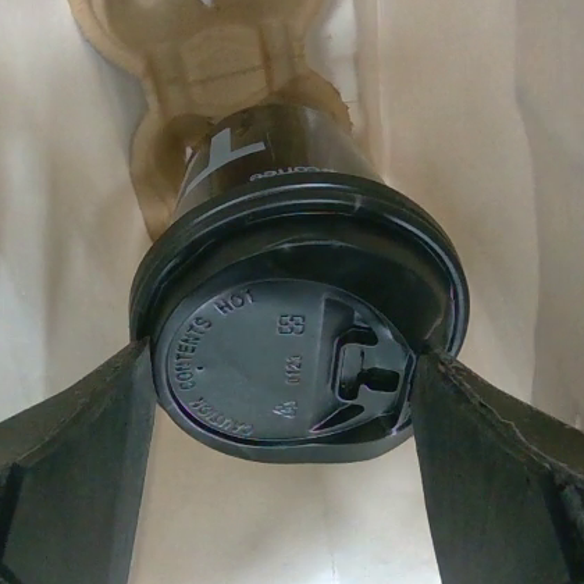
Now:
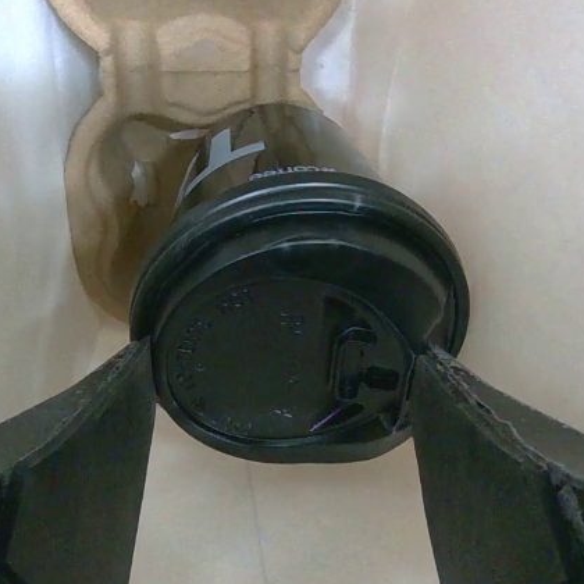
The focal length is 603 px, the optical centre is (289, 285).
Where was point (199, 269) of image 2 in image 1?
moved
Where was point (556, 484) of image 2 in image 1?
on the gripper
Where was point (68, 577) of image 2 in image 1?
on the gripper
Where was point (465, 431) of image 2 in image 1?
on the gripper
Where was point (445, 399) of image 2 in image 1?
on the gripper
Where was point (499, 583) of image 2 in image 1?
on the gripper
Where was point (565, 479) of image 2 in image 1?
on the gripper
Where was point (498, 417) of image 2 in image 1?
on the gripper
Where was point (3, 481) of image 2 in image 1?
on the gripper
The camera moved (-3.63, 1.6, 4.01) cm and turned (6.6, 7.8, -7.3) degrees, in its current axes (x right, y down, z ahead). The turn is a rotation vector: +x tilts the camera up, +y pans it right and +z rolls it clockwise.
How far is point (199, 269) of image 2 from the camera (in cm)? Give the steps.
Match in image 1: it moved, so can't triangulate
Depth by eye ≈ 13.2 cm
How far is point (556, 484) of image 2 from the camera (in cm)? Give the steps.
Match in image 1: it moves with the camera, so can't triangulate
Depth by eye ≈ 6.8 cm
